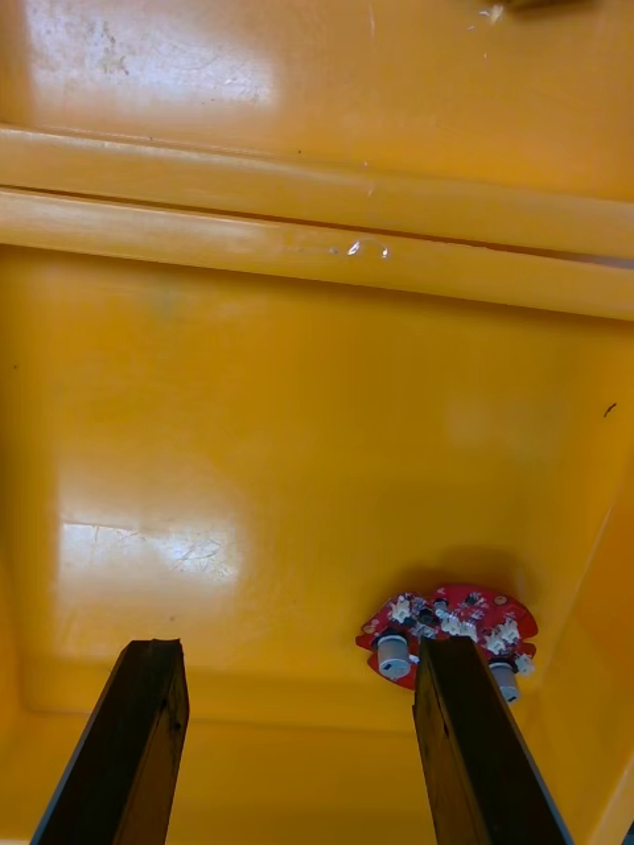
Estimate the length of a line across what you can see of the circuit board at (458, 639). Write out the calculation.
True size: about 9.4 cm
Opposite edges: (364, 625), (535, 651)
Apparent size = sqrt((535 - 364)^2 + (651 - 625)^2) = 173 px
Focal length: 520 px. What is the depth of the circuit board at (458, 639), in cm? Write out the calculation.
Distance = focal length * true size / apparent size = 520 * 9.4 / 173 = 28.3 cm
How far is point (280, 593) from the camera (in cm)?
27.4
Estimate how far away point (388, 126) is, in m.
0.196
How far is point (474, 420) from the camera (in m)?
0.240
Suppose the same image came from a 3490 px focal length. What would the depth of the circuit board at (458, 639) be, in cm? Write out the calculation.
Distance = focal length * true size / apparent size = 3490 * 9.4 / 173 = 189.6 cm
